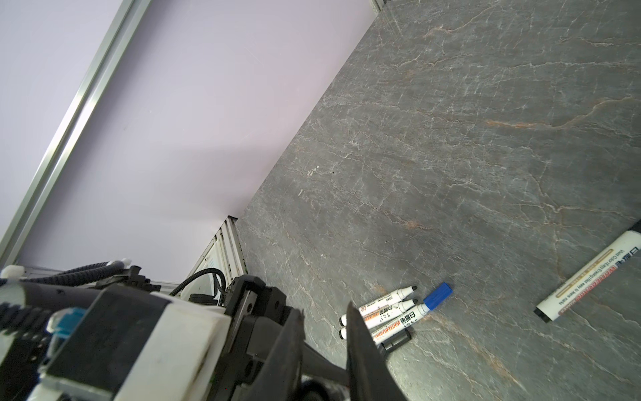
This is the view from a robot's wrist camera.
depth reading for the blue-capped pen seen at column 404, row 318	28.2 centimeters.
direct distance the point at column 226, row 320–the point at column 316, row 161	44.3 centimeters.
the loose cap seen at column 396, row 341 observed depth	28.1 centimeters.
